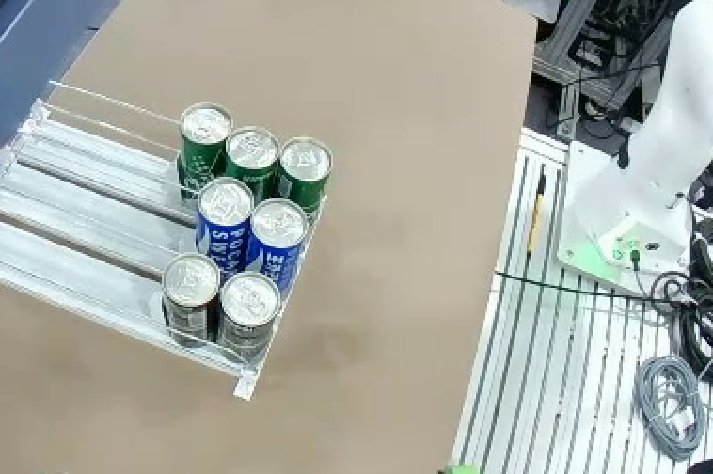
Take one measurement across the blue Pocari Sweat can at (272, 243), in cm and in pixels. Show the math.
Real span ≈ 4.7 cm
Edges: (249, 237), (300, 251)
Span in pixels = √((300 - 249)² + (251 - 237)²) = 53 px
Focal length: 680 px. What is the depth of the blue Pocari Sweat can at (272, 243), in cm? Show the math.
Distance = focal length · real span / span in pixels = 680 · 4.7 / 53 = 60.3 cm
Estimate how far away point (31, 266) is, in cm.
71.0
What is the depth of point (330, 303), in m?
0.73
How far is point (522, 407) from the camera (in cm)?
84.2
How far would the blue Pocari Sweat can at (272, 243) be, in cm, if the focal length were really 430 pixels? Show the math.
Distance = focal length · real span / span in pixels = 430 · 4.7 / 53 = 38.1 cm
